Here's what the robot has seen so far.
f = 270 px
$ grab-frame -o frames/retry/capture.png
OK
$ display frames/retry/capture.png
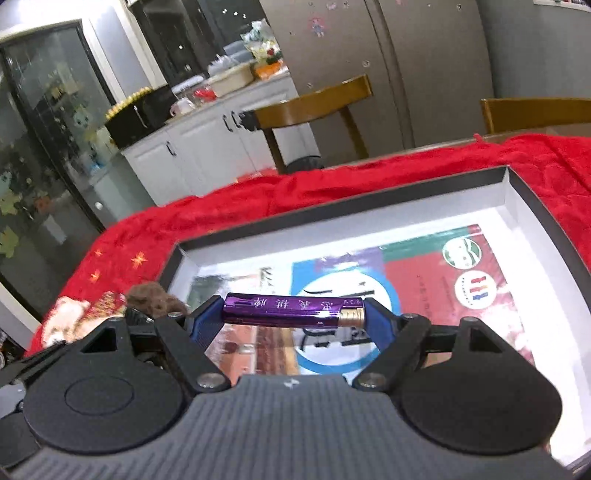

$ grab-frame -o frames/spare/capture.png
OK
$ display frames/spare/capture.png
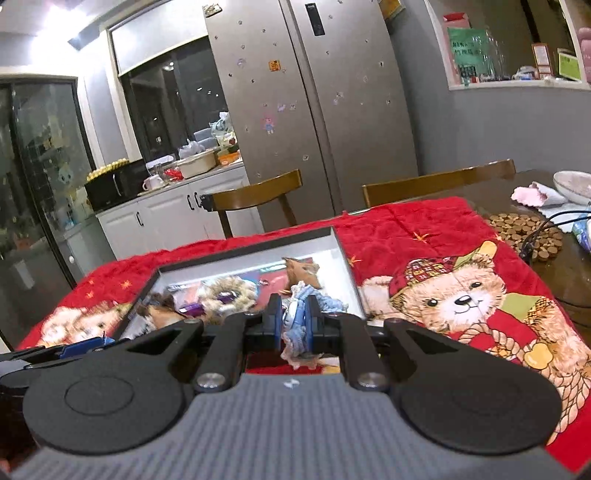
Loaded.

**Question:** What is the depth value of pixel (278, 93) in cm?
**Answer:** 125.0 cm

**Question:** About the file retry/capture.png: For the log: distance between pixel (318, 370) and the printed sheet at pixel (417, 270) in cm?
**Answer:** 9.7 cm

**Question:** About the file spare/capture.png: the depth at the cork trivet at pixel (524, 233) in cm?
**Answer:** 33.1 cm

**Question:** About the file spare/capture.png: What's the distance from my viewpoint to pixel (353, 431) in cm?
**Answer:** 4.0 cm

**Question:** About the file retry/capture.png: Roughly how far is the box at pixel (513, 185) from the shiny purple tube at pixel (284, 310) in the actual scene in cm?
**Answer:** 20.2 cm

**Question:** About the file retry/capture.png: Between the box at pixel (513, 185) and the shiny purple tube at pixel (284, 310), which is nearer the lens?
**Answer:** The shiny purple tube

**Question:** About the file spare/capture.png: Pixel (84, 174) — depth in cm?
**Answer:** 187.9 cm

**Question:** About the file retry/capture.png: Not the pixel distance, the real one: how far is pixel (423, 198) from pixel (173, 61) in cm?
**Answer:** 226.7 cm

